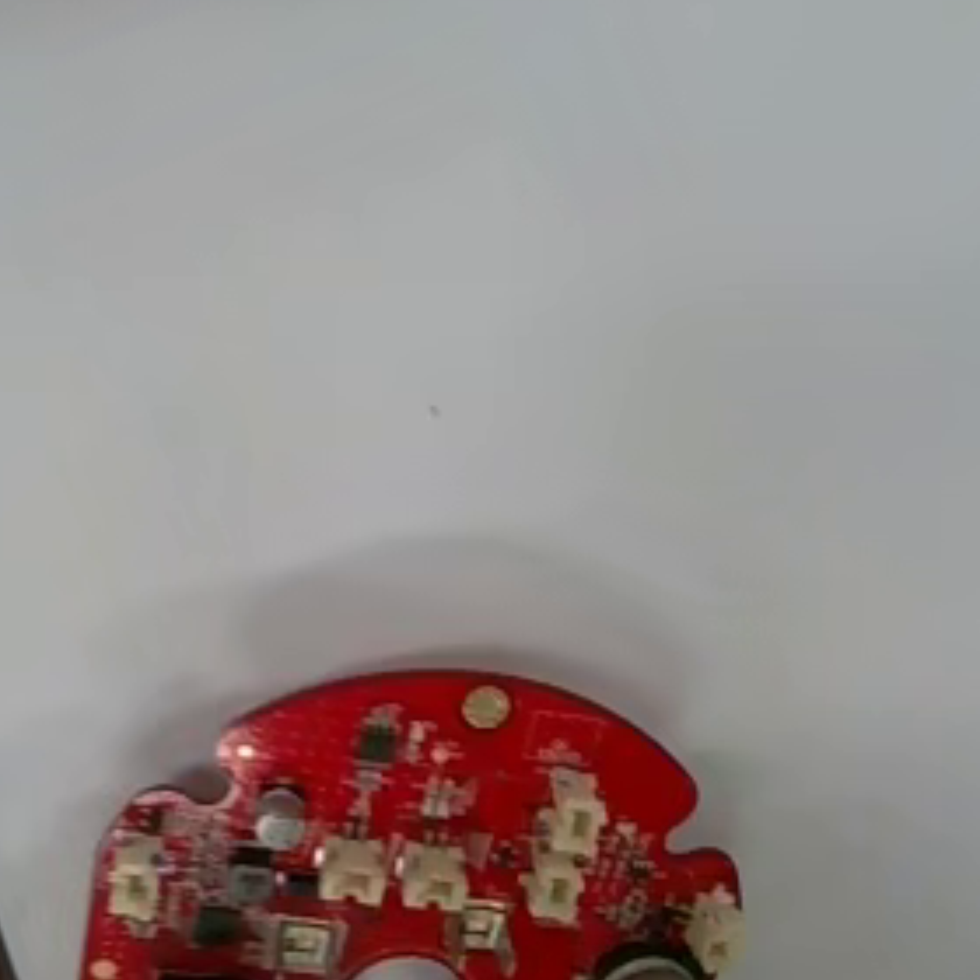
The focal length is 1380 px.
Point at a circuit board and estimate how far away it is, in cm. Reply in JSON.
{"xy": [526, 848], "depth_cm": 18.6}
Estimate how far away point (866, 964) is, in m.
0.216
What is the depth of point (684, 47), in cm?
17.1
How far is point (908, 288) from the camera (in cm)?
18.5
